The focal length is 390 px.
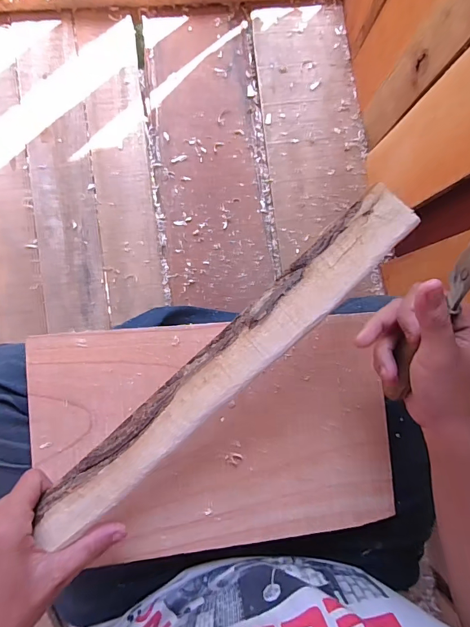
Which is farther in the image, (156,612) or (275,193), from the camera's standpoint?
(275,193)

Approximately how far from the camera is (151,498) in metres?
0.350

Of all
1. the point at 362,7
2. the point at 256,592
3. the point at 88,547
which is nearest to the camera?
the point at 88,547

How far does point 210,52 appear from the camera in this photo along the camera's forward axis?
0.614m

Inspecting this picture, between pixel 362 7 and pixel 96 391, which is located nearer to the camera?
pixel 96 391

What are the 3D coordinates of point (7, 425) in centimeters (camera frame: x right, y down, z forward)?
(-20.6, 10.1, 35.5)

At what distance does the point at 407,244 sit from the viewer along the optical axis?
56.9 cm

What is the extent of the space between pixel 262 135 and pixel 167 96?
161 millimetres

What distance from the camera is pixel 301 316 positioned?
0.942ft

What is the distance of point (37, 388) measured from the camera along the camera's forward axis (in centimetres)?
34.7

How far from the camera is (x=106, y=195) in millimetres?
593

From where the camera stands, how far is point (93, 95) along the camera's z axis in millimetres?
600

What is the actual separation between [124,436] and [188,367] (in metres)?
0.070

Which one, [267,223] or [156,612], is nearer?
[156,612]

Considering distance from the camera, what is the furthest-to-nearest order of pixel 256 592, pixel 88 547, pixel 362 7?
pixel 362 7
pixel 256 592
pixel 88 547

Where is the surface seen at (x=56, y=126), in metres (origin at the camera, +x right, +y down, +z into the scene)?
(-0.269, -0.282, 0.590)

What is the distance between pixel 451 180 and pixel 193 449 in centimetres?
38.4

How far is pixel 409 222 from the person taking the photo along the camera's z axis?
28.2 centimetres

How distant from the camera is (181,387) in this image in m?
0.292

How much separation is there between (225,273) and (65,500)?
0.386 m

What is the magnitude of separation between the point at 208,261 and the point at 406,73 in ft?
1.150

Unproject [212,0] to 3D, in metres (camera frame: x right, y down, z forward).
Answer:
(-0.034, -0.478, 0.599)

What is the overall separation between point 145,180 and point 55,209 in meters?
0.141
